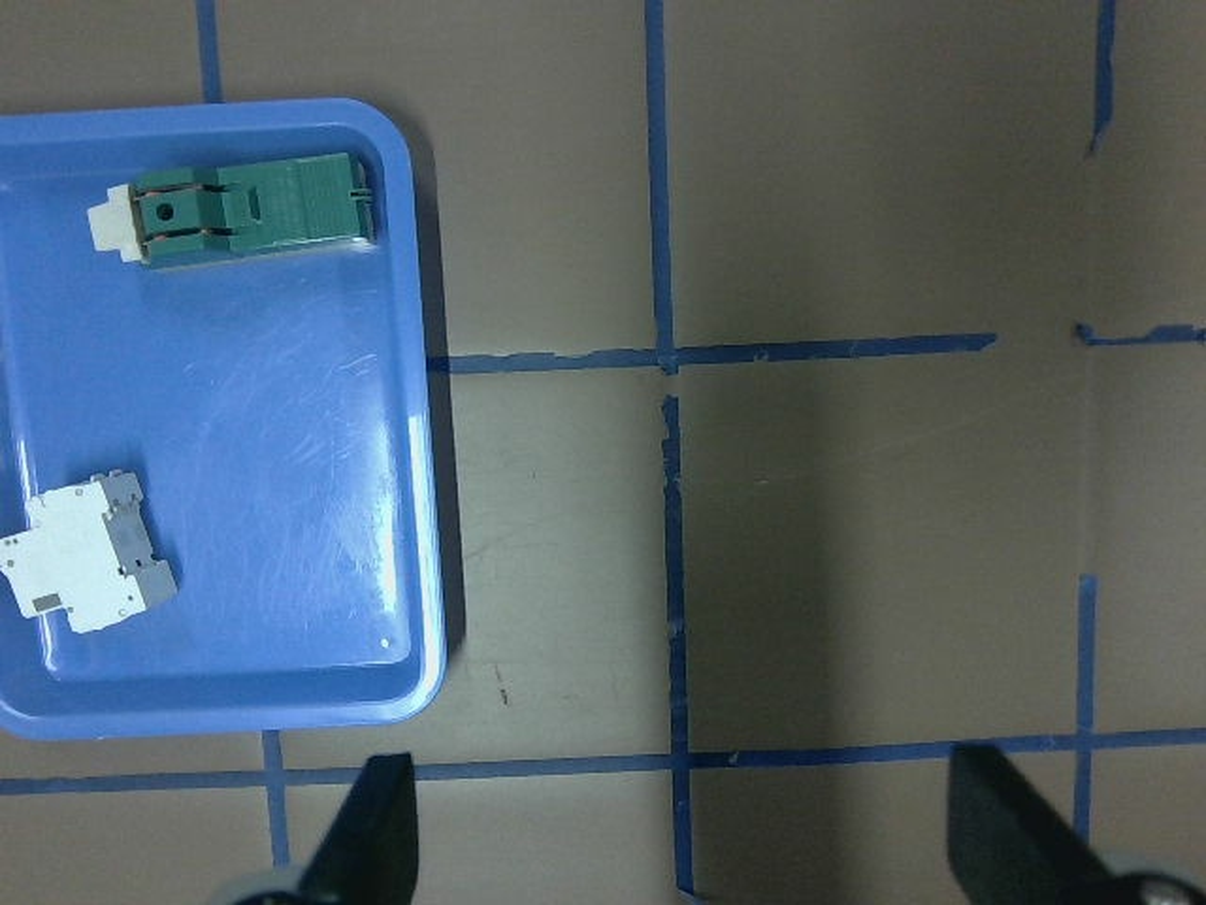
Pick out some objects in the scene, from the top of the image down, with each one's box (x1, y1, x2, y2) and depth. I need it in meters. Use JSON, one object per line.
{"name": "blue plastic tray", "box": [0, 100, 445, 739], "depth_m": 0.483}
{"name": "green electrical module", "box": [89, 153, 373, 268], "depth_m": 0.427}
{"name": "white circuit breaker", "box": [0, 471, 177, 634], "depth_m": 0.456}

